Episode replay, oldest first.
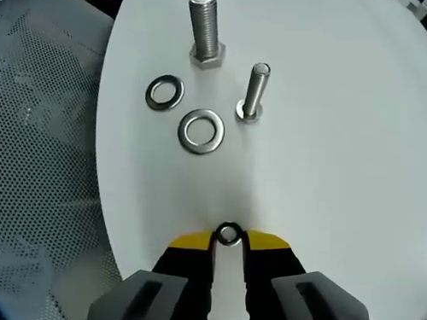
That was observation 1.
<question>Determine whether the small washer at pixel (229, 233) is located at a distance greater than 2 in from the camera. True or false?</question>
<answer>True</answer>
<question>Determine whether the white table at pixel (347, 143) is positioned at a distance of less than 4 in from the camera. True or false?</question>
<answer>False</answer>
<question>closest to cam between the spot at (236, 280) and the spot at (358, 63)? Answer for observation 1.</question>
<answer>The spot at (236, 280)</answer>
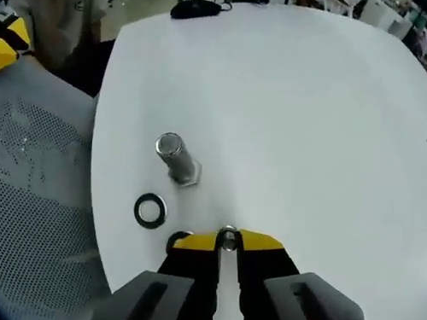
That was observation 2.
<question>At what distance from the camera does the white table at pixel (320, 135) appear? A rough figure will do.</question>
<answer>About 8 in</answer>
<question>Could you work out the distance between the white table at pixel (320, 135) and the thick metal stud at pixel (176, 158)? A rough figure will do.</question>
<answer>About 7 in</answer>
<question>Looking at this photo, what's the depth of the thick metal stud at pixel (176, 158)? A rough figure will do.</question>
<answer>About 5 in</answer>
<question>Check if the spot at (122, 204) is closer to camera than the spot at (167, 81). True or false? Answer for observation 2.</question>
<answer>True</answer>
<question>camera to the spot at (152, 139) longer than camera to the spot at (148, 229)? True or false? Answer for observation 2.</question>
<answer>True</answer>
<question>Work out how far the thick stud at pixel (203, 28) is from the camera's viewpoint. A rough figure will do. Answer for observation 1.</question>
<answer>About 4 in</answer>
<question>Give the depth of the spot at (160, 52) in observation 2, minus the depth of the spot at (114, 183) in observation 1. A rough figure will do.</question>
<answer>5 in</answer>
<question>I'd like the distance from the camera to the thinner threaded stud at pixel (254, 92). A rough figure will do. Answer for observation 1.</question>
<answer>About 4 in</answer>
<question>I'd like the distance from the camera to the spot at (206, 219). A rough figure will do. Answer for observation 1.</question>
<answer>About 5 in</answer>
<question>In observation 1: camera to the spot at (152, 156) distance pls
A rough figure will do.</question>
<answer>About 6 in</answer>
